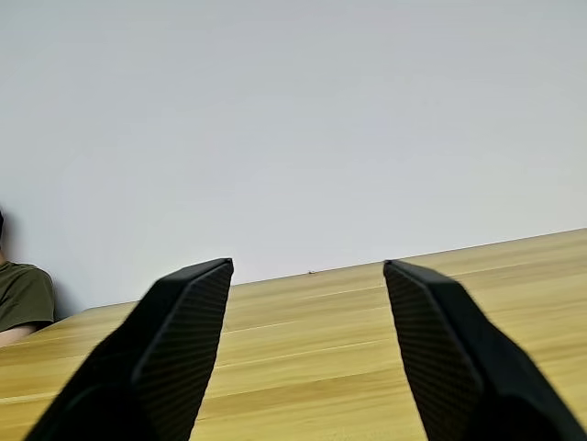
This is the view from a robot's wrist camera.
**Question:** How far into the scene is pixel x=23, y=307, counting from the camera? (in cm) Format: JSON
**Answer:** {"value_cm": 69.4}

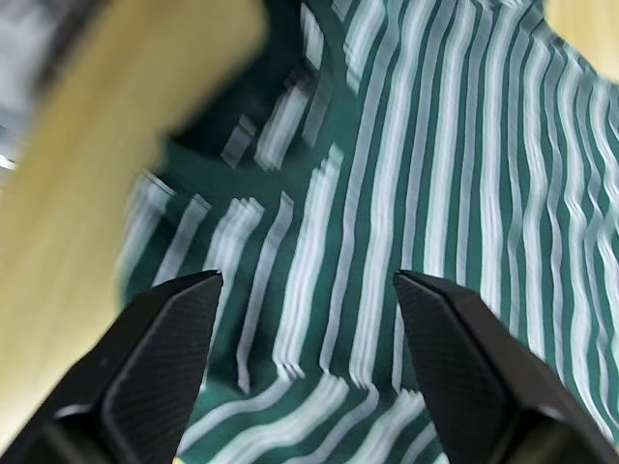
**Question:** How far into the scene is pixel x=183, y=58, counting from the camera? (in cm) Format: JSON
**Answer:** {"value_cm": 17.2}

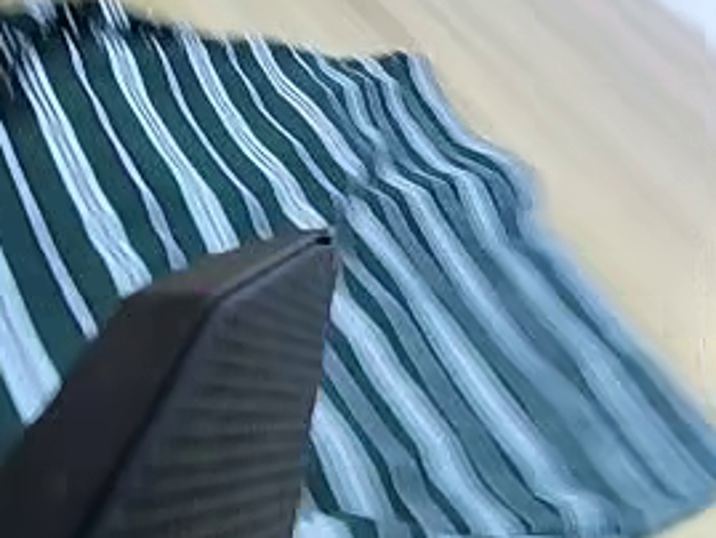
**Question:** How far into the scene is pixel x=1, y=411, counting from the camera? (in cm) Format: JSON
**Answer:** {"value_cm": 21.9}

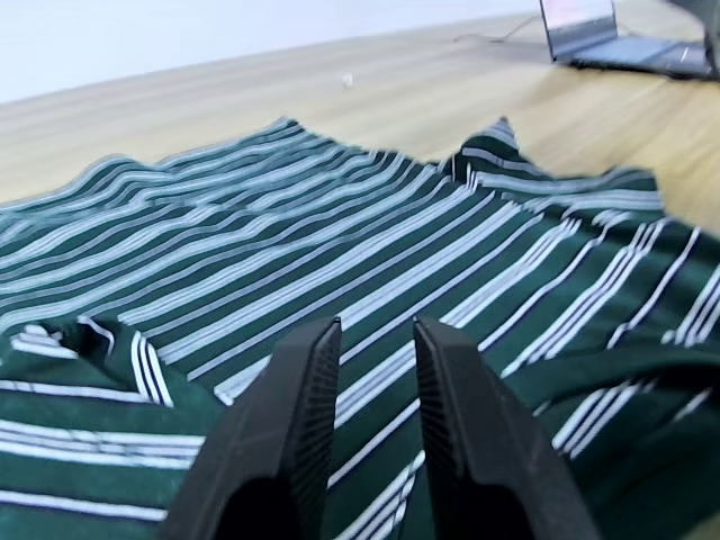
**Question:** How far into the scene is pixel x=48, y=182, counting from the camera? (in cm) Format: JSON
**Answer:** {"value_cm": 29.0}

